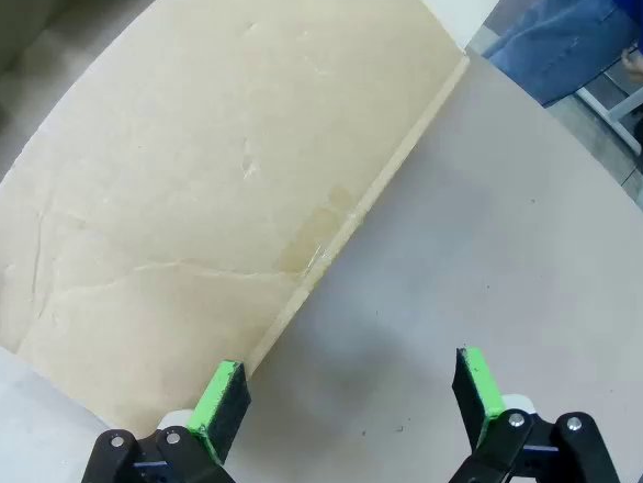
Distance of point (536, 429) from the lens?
Point (536, 429) sits about 8.8 centimetres away.
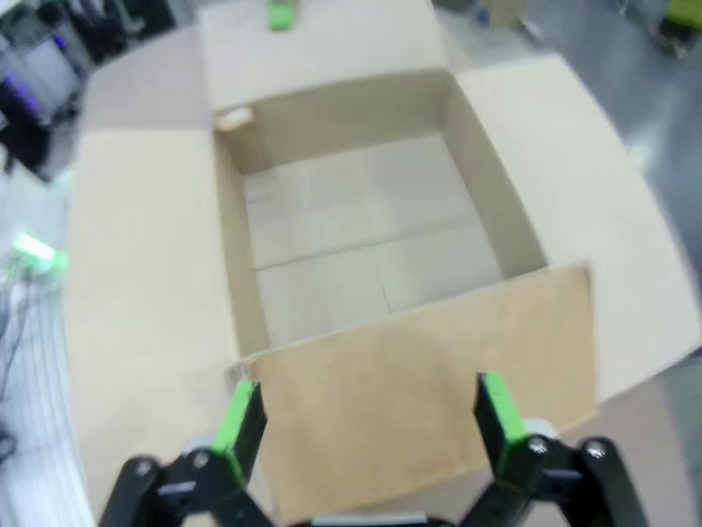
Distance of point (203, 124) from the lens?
Point (203, 124) sits about 48.7 centimetres away.
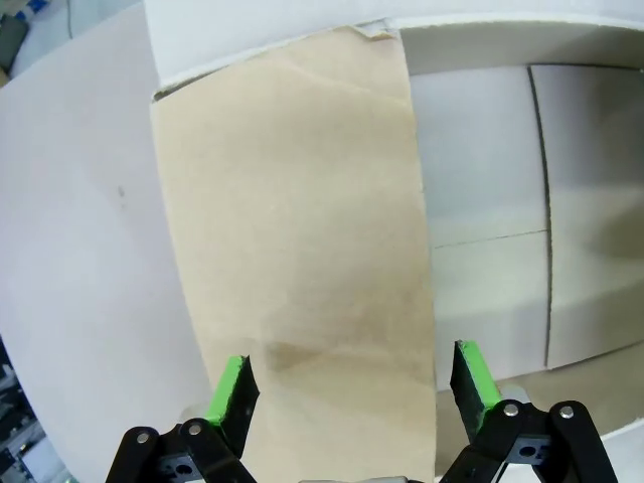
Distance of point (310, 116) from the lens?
Point (310, 116) sits about 12.1 centimetres away.
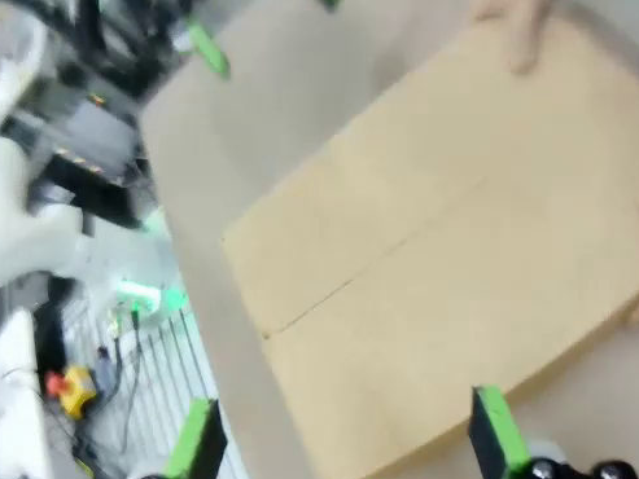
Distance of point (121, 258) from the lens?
Point (121, 258) sits about 73.0 centimetres away.
